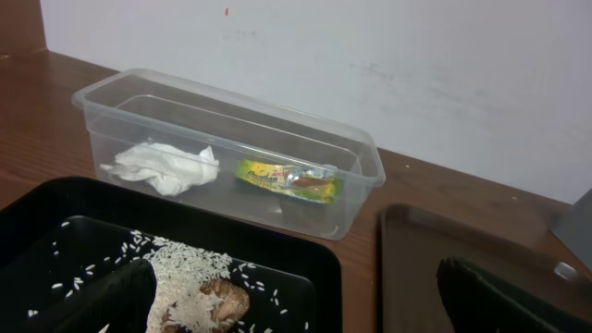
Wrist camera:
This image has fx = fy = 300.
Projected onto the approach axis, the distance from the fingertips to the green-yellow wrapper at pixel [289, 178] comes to 19.6 cm.
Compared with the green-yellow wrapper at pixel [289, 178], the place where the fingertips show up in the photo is lower.
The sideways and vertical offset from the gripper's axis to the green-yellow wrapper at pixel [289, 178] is 0.9 cm left and 7.2 cm down.
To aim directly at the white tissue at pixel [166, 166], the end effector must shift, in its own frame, down.
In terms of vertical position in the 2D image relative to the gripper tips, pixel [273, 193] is further up.
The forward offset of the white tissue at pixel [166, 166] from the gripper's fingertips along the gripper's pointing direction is 21.2 cm.
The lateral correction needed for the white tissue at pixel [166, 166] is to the left.
